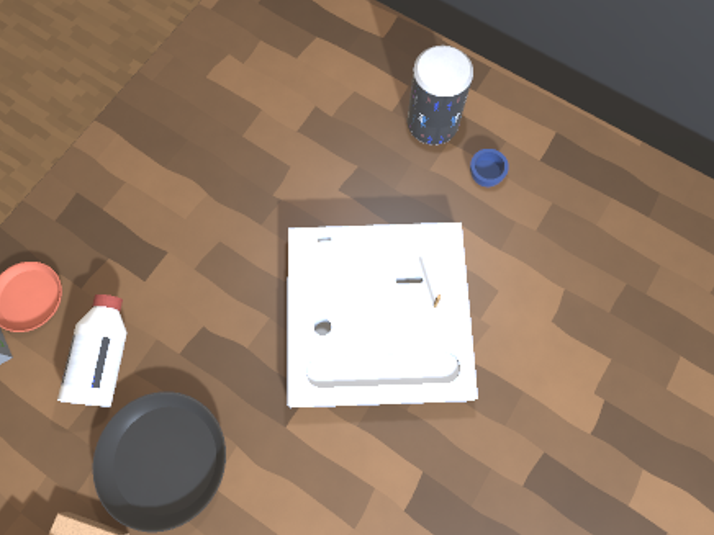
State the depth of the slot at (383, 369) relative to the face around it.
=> 0.7cm
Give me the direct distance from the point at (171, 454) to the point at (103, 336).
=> 14.4cm
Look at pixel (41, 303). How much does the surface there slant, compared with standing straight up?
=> 90°
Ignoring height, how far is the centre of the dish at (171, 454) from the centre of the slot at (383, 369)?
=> 24.9cm
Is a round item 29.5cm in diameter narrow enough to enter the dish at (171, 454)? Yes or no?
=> no
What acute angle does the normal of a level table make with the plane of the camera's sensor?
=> 74°
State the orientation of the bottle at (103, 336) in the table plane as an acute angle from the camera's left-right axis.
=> 84°
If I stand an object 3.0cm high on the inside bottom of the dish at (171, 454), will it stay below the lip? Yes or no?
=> no
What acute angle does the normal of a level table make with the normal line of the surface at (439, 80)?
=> 1°
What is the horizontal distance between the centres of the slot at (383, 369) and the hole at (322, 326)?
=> 8.0cm
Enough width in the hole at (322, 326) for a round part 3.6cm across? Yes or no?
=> no
